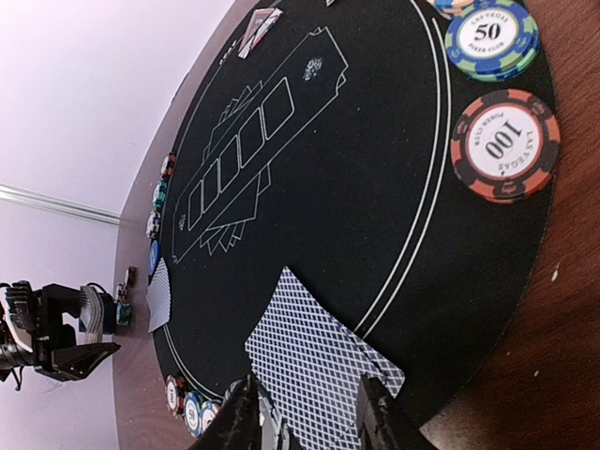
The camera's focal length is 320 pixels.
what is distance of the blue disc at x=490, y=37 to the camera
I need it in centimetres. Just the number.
9.5
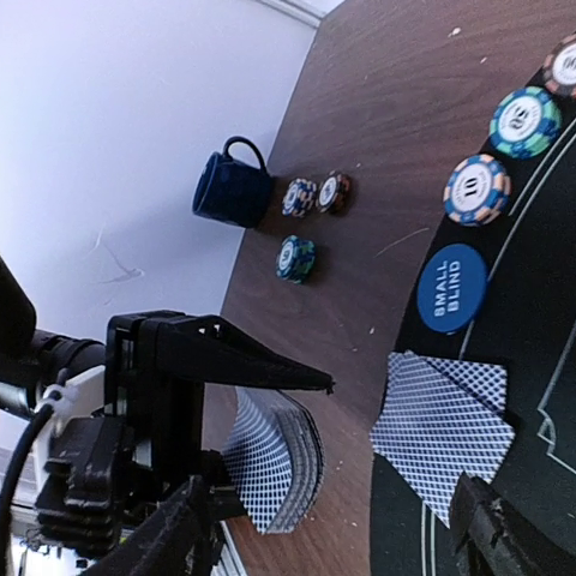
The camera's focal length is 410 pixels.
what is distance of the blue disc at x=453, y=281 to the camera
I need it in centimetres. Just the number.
21.0
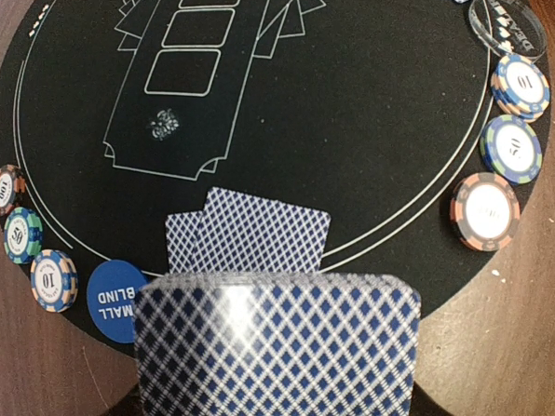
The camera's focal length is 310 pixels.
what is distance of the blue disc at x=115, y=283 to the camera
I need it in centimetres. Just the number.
15.9
